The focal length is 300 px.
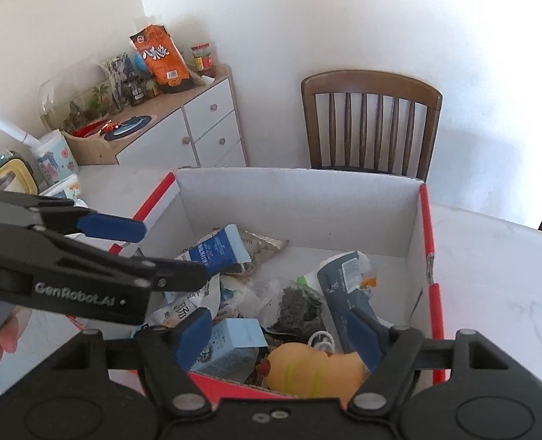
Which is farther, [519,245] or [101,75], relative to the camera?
[101,75]

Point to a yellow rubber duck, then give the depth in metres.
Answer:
[316,369], 0.184 metres

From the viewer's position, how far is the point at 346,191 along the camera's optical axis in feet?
0.99

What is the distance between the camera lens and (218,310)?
245 millimetres

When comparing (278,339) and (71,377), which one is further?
(278,339)

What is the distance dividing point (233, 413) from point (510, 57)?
3.541 feet

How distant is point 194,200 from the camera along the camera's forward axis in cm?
36.6

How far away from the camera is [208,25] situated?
94.9 cm

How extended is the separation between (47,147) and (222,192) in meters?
0.55

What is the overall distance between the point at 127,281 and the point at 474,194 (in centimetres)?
120.2

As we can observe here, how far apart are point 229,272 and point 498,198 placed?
1.12 meters

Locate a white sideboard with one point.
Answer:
(188, 133)

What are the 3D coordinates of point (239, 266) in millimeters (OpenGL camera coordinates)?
(-31, -44, -292)

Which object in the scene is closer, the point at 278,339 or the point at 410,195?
the point at 278,339

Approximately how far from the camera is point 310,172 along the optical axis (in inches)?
11.82

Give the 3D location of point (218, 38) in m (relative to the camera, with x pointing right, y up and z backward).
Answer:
(-0.196, 0.667, -0.974)

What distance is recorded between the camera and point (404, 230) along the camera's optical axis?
1.010 feet

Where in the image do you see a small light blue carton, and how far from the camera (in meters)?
(238, 339), 0.231 meters

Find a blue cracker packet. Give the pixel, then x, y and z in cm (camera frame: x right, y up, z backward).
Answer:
(218, 249), at (-5.2, -2.9, -30.0)

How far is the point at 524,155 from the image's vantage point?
0.79 meters

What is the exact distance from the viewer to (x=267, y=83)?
3.415 feet

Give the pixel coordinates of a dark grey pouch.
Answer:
[340,281]
